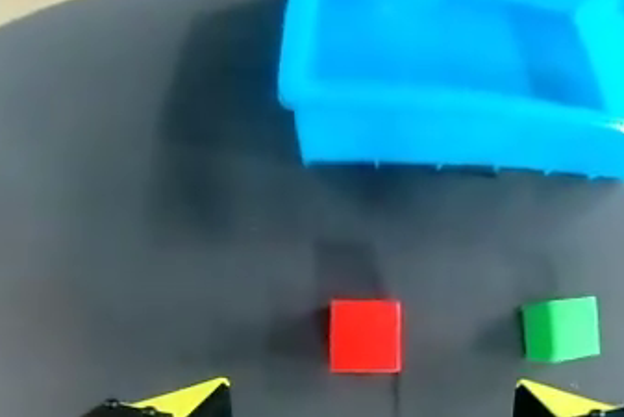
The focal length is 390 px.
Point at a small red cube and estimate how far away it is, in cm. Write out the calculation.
Pixel: (367, 336)
Edge pixels: (328, 337), (402, 337)
Size in pixels = 402 - 328 = 74 px
True size ≈ 3.1 cm
Distance = focal length · true size / size in pixels = 390 · 3.1 / 74 = 16.3 cm
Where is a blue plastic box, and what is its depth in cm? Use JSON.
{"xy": [465, 136], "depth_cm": 17.2}
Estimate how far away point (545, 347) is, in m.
0.172
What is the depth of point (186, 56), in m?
0.216
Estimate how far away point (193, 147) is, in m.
0.201
